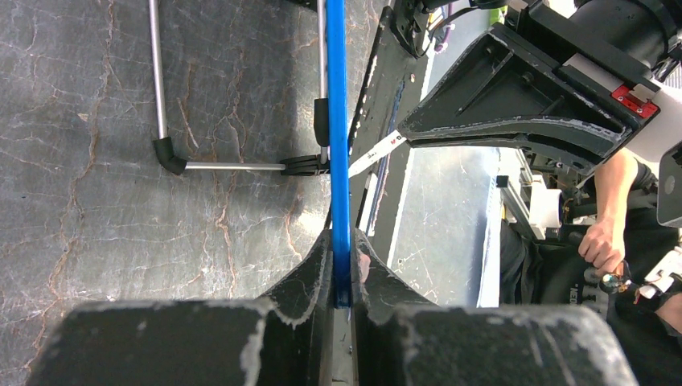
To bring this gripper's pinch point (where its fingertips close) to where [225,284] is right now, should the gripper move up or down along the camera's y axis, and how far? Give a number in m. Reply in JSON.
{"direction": "down", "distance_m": 0.049}

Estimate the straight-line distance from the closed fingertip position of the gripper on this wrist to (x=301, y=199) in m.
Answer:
0.174

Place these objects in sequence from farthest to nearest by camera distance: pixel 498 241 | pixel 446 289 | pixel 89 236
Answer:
pixel 498 241 > pixel 446 289 > pixel 89 236

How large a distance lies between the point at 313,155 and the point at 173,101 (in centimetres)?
12.7

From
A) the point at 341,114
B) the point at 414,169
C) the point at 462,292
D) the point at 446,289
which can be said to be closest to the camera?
the point at 341,114

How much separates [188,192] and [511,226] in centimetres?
96.3

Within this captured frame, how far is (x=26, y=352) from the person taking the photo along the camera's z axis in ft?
0.567

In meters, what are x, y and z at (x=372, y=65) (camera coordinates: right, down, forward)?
(0.032, -0.151, 0.408)

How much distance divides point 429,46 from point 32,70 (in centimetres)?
47.4

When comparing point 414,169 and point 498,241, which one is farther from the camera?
point 498,241

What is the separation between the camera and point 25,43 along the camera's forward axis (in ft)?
0.562

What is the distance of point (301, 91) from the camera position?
31.7cm

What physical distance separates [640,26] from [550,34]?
0.146 ft

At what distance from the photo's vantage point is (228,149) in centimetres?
25.9

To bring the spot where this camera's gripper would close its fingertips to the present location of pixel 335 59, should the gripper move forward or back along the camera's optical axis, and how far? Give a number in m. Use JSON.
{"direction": "back", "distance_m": 0.043}

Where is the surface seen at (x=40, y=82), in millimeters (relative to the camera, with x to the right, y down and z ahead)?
(-156, -57, 176)

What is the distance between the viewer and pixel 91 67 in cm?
19.2

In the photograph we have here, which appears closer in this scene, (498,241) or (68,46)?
(68,46)

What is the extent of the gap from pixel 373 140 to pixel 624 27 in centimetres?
25.7

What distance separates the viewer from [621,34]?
0.185 metres

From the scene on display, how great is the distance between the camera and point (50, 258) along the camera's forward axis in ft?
0.588

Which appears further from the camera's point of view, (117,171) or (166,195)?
(166,195)

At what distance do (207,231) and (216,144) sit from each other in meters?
0.063

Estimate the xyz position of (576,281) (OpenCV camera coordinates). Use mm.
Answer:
(637, 240, 952)

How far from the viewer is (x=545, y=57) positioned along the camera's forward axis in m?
0.193

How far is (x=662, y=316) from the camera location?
79.8 cm

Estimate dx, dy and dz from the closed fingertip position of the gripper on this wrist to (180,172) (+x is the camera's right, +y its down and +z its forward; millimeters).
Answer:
(-106, -33, 77)
